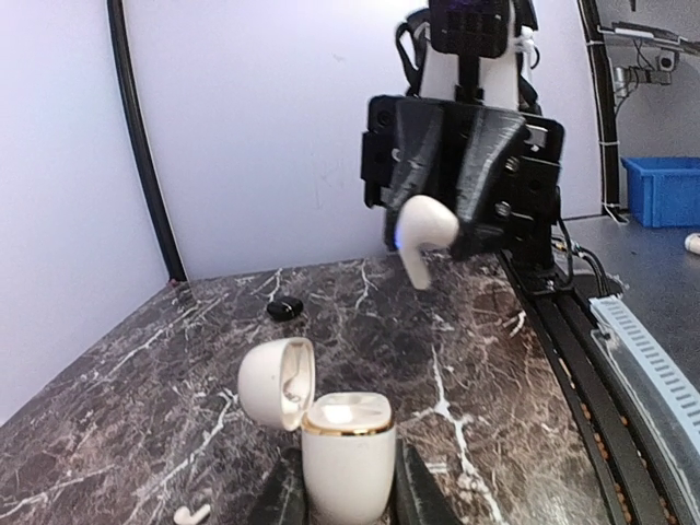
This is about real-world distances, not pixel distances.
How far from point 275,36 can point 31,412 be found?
0.797 meters

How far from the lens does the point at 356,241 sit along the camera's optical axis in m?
0.791

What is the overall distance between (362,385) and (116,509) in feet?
0.884

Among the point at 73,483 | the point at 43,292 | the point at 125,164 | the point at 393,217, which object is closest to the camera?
the point at 393,217

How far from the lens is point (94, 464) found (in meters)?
0.294

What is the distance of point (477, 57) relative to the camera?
5.90 inches

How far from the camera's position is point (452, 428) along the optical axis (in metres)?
0.284

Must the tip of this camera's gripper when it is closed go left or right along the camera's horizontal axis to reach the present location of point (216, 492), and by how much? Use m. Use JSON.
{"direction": "left", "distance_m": 0.105}

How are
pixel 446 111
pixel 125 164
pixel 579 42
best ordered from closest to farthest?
pixel 446 111
pixel 579 42
pixel 125 164

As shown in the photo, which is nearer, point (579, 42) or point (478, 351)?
point (478, 351)

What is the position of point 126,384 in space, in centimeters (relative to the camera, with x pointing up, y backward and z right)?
(-16.4, -43.6, -29.2)

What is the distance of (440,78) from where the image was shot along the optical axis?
0.169 metres

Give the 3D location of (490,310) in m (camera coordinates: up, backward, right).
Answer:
(-0.058, -0.444, 0.188)

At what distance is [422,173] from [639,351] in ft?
1.115

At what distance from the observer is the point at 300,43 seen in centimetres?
65.8

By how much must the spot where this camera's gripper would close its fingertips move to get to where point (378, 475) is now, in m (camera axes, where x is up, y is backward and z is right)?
(0.008, 0.020, 0.006)

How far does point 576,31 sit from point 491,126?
0.704m

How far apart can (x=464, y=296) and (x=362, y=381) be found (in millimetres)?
202

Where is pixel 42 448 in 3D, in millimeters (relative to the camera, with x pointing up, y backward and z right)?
(-223, -313, -361)

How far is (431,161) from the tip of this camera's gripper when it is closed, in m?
0.098

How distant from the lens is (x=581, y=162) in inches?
25.08

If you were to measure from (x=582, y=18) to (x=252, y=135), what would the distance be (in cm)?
73.0

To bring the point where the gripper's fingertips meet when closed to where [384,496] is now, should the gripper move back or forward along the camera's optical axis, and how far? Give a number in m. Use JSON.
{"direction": "back", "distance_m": 0.019}

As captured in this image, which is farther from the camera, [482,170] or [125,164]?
[125,164]

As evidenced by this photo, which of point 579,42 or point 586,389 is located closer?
point 586,389

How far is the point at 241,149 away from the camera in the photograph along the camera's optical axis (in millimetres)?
765

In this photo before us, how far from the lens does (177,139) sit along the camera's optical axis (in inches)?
30.77
